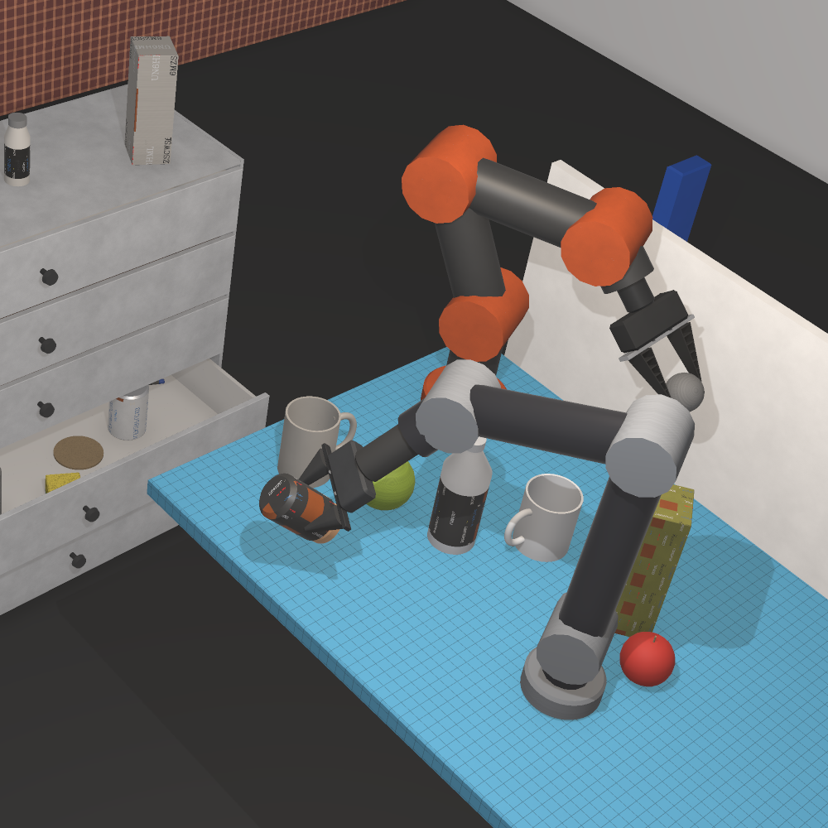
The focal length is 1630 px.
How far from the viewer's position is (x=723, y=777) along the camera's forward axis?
1.990 m

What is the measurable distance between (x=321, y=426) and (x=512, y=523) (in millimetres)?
312

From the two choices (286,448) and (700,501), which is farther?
(700,501)

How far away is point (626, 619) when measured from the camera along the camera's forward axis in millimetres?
2131

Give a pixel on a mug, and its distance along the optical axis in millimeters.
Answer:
(546, 517), 2186 millimeters

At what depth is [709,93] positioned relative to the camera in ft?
16.149

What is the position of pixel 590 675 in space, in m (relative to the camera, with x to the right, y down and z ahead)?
(0.214, 0.316, 1.964)

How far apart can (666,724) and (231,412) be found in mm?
1280

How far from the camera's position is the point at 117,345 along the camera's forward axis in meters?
2.946

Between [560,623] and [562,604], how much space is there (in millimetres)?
24

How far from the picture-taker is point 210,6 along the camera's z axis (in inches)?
182.01

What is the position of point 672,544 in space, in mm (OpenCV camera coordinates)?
(325, 164, 2039)

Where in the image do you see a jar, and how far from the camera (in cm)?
(295, 506), 199.8 cm

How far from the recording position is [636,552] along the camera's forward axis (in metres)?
1.877

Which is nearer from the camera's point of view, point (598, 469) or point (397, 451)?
point (397, 451)

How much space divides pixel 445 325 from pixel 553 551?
0.363 m

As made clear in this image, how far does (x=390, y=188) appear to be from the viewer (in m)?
4.328

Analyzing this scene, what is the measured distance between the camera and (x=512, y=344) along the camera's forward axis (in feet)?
8.949

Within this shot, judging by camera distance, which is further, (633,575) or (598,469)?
(598,469)
